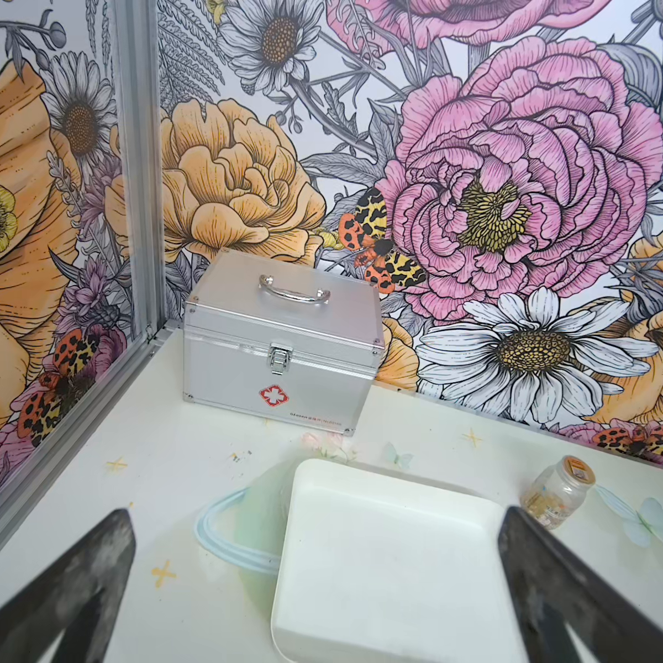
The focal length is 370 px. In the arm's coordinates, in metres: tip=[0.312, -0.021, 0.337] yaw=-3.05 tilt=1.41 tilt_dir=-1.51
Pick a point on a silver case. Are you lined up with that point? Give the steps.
Silver case: at (242, 323)
Going straight down, the gripper lands: below the image
Gap right in the image ≈ -0.063 m
Gap up in the image ≈ 0.321 m
Image right, in the arm's axes = (cos(yaw), sin(yaw)) = (cos(-3.05), sin(-3.05)) = (-0.996, -0.091)
Image up, in the arm's axes = (-sin(yaw), cos(yaw)) = (0.091, -0.996)
Move = gap right × image right + gap up × image up = -0.063 × (-0.996, -0.091) + 0.321 × (0.091, -0.996) = (0.092, -0.314) m
New position = tip + move = (0.312, -0.021) + (0.092, -0.314) = (0.404, -0.335) m
Distance to move = √(0.092² + (-0.314)²) = 0.327 m
Lined up (within 0.02 m)? 0.327 ≥ 0.02, so no
